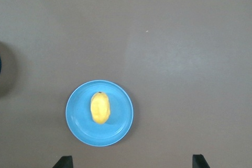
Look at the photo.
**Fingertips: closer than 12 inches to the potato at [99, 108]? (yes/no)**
No.

